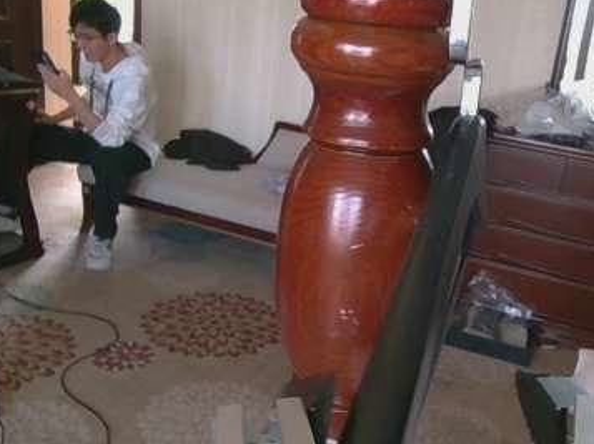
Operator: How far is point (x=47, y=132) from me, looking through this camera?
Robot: 331.1 cm
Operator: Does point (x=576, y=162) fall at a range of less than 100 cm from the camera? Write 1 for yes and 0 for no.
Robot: 0
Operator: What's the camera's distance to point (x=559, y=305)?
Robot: 281.1 cm
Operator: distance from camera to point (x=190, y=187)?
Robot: 328.7 cm
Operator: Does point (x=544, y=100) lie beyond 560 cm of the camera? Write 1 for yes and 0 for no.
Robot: 0
